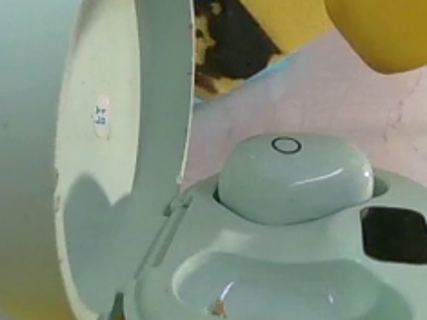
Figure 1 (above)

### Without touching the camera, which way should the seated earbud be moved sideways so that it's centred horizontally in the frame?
Left

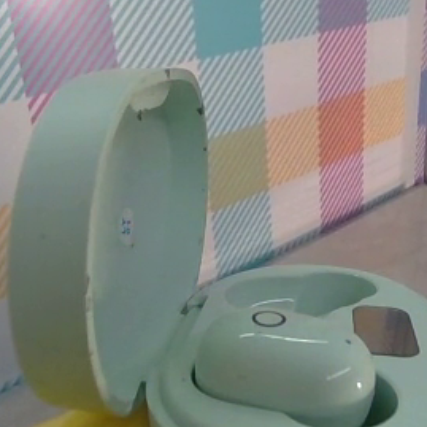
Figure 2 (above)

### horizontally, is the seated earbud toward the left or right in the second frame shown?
Right

